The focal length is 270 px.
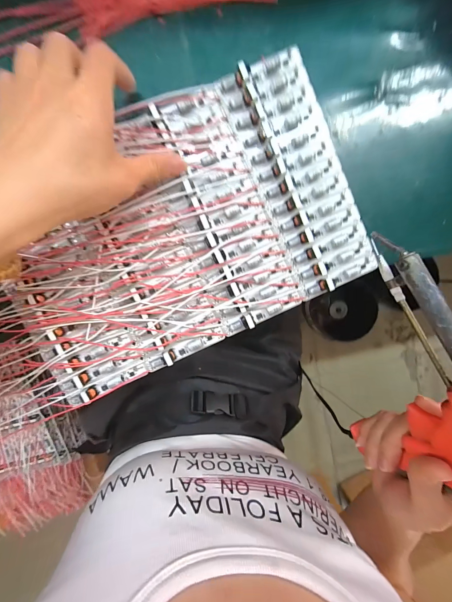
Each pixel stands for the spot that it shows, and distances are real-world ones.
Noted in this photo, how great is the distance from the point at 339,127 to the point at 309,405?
105.1cm

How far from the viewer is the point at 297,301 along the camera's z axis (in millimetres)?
240

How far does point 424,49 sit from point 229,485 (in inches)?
15.95

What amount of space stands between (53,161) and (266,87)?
178 mm

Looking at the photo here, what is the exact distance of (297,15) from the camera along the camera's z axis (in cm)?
21.3

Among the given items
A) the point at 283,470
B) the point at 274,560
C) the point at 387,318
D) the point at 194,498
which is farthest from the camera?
the point at 387,318

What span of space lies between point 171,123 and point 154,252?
0.107 metres

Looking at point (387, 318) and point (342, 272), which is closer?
point (342, 272)

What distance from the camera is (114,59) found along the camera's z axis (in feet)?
0.553

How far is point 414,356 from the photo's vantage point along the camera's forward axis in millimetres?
1049

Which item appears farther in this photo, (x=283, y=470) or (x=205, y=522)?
(x=283, y=470)

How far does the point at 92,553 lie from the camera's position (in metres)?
0.168

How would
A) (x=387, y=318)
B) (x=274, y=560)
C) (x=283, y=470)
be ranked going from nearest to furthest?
(x=274, y=560), (x=283, y=470), (x=387, y=318)

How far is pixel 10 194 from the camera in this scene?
13.4 centimetres

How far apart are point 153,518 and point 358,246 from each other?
0.270 metres

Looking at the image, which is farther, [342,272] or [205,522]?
[342,272]

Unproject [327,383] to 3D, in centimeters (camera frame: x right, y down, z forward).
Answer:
(39.7, 32.2, 104.9)

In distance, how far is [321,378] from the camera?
1043 mm

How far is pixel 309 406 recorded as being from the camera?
1.076 m

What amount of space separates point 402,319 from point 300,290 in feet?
3.251

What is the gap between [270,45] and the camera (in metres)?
0.213

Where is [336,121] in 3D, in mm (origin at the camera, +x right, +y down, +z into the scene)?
(94, -153, 226)

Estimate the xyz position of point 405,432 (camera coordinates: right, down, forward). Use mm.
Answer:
(139, 103, 210)
